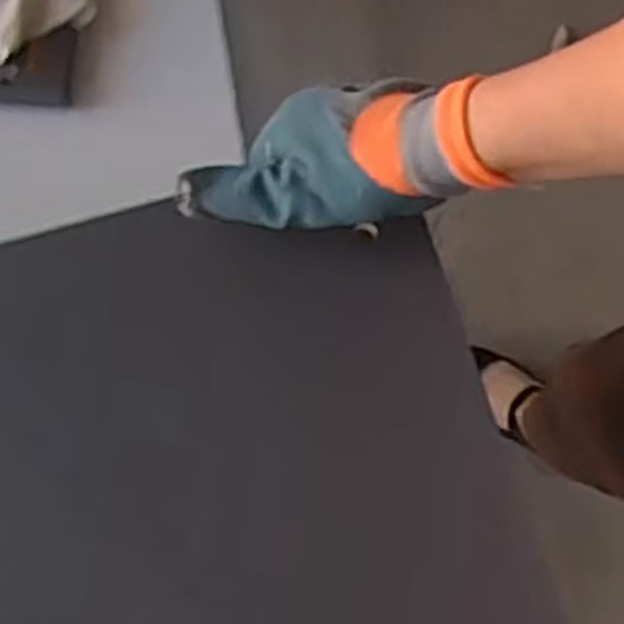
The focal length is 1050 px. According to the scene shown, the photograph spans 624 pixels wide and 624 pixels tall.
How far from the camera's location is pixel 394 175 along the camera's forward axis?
481 millimetres

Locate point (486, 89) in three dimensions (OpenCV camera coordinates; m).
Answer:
(0.076, -0.097, 0.453)

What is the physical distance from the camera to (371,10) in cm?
171.9

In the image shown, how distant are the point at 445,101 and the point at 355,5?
4.308 ft

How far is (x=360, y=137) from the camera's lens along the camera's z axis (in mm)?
487

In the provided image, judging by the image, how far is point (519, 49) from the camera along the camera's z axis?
1770mm

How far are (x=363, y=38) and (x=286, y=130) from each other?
1.292 meters

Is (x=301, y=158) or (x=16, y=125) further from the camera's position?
(x=16, y=125)

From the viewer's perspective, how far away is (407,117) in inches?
18.99

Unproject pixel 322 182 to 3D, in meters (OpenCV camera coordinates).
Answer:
(0.005, -0.061, 0.489)

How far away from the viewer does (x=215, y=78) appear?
61.8 cm

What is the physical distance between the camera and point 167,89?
60.8 cm

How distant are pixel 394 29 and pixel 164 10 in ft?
3.869

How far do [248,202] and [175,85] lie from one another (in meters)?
0.139

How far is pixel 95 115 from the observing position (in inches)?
23.62

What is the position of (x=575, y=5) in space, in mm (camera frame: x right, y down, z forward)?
(436, -506, 1720)

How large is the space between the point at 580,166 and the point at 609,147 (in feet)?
0.073

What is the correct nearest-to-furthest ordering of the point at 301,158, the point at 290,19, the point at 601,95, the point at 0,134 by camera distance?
the point at 601,95 < the point at 301,158 < the point at 0,134 < the point at 290,19

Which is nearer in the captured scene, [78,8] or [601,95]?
[601,95]

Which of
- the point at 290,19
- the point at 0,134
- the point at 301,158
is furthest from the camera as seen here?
the point at 290,19

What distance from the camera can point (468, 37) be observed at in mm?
1756

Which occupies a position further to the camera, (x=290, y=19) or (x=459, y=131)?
(x=290, y=19)

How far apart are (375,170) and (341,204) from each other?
2.3cm
